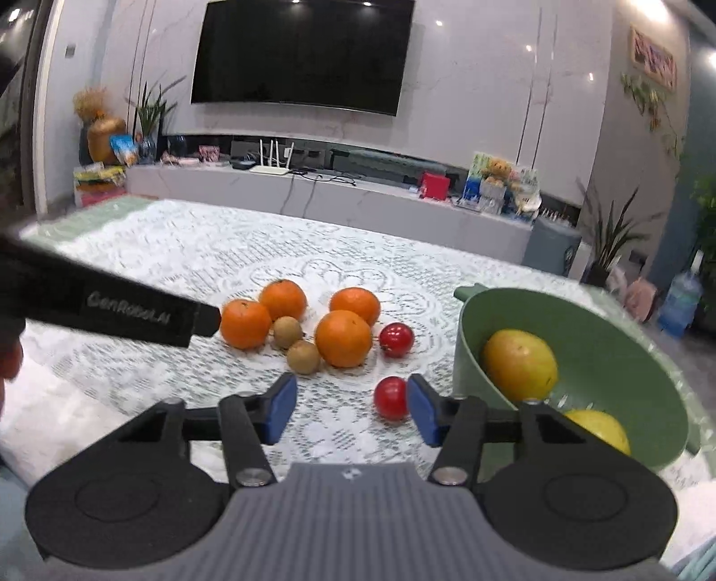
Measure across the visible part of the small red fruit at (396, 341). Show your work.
True span ≈ 3.1 cm
Edge pixels: (396, 322), (396, 357)
Span in pixels = 357 - 322 = 35 px
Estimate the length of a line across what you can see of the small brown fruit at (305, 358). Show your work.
True span ≈ 2.6 cm
Edge pixels: (287, 351), (319, 363)
Span in pixels = √((319 - 287)² + (363 - 351)²) = 34 px
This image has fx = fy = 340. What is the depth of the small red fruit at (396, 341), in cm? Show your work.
Depth = focal length · true span / span in pixels = 340 · 3.1 / 35 = 30.1 cm
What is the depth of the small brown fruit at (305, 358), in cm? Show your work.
Depth = focal length · true span / span in pixels = 340 · 2.6 / 34 = 26.0 cm
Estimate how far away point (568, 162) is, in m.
1.536
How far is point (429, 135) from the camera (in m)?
1.624
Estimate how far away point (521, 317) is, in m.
0.267
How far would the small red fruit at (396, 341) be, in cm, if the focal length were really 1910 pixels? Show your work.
Depth = focal length · true span / span in pixels = 1910 · 3.1 / 35 = 169.2 cm
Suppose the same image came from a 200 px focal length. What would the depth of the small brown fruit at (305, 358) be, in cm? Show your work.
Depth = focal length · true span / span in pixels = 200 · 2.6 / 34 = 15.3 cm
